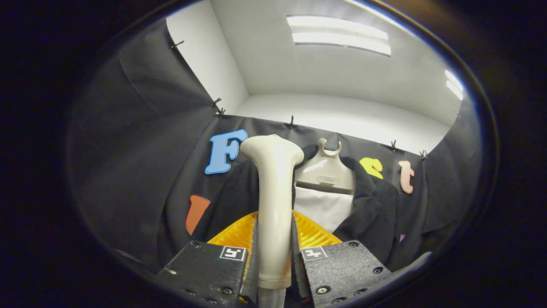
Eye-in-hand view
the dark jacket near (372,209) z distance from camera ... 18.4 centimetres.
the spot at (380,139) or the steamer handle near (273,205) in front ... The steamer handle near (273,205).
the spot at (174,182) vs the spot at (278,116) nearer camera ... The spot at (174,182).
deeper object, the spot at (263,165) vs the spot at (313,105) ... The spot at (313,105).
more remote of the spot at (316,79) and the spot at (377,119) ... The spot at (316,79).
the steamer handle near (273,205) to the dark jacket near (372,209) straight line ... 19.6 centimetres.
